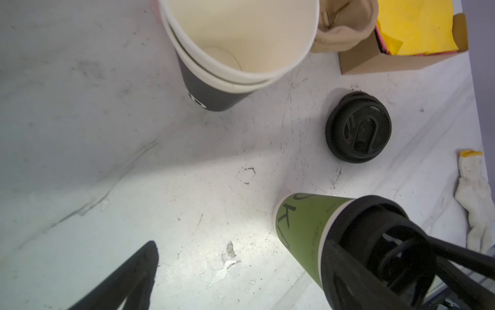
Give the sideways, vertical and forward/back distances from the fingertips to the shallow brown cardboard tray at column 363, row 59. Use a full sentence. To bring the fingertips to the shallow brown cardboard tray at column 363, row 59, the gripper must move 16.3 centimeters to the right, 8.7 centimeters up and 20.0 centimeters forward.
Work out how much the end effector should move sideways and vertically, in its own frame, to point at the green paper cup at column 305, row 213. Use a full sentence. Aligning the claw with the green paper cup at column 305, row 213 in the gripper's own frame takes 5.8 centimeters to the right and 3.4 centimeters down.
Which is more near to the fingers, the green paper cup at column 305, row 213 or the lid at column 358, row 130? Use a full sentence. Out of the green paper cup at column 305, row 213 and the lid at column 358, row 130, the TCP is closer to the green paper cup.
